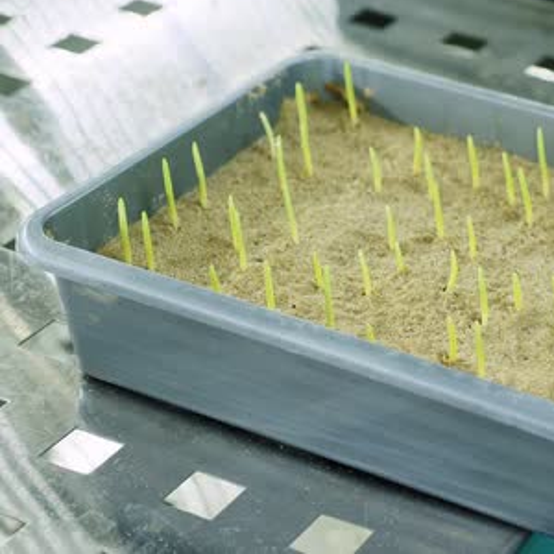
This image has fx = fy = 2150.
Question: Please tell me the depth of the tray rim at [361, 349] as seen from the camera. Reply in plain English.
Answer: The scene depth at the tray rim at [361, 349] is 915 millimetres.

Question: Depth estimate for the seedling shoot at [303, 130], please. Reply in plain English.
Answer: From the viewpoint of this photo, the seedling shoot at [303, 130] is 1130 millimetres away.

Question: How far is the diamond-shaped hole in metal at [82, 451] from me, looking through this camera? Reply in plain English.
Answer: The depth of the diamond-shaped hole in metal at [82, 451] is 976 millimetres.

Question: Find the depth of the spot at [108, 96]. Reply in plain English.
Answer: Looking through the camera, the spot at [108, 96] is about 1258 millimetres away.

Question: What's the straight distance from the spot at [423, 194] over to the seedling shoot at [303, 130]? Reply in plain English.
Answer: In the real scene, the spot at [423, 194] and the seedling shoot at [303, 130] are separated by 74 millimetres, point to point.

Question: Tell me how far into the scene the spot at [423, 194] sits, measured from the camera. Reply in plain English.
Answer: The spot at [423, 194] sits 1117 millimetres from the camera.

